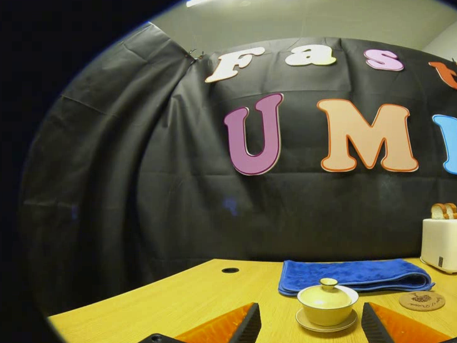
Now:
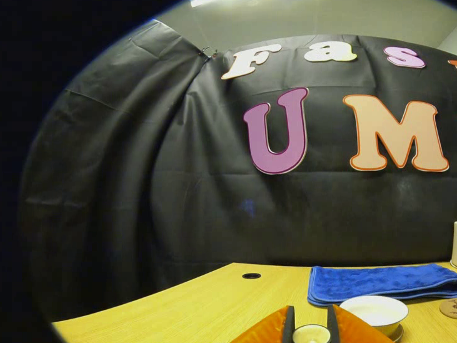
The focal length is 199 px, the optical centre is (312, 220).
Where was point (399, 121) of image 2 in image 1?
[370, 124]
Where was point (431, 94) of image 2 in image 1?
[406, 97]
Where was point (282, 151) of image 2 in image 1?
[258, 153]
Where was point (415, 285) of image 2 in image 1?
[375, 277]
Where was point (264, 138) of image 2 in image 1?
[243, 141]
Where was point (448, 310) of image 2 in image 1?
[406, 301]
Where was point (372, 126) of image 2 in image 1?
[343, 129]
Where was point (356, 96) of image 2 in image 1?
[330, 100]
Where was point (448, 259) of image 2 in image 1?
[418, 255]
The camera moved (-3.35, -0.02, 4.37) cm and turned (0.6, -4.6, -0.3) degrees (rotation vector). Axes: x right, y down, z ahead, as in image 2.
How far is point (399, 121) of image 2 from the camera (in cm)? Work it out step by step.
Same point in image 1: (370, 124)
Lens distortion: too large to triangulate
Estimated depth ≈ 55.0 cm
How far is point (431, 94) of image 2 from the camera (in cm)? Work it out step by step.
Same point in image 1: (406, 97)
Lens distortion: too large to triangulate
Estimated depth ≈ 52.8 cm
